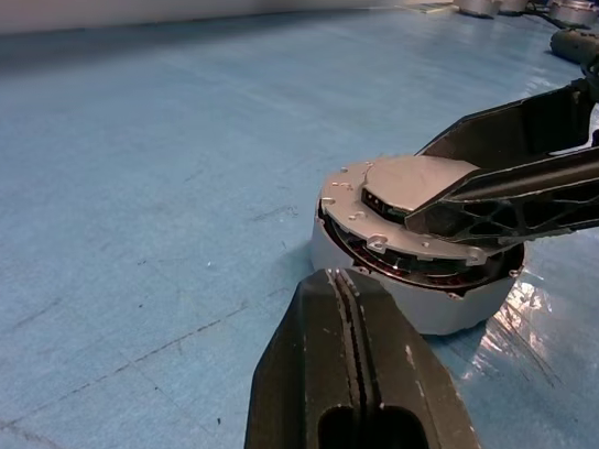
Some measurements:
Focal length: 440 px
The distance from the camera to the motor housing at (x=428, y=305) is 16.4 cm.
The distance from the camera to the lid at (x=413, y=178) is 19.1 cm.
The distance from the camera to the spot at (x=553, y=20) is 90.6 cm.
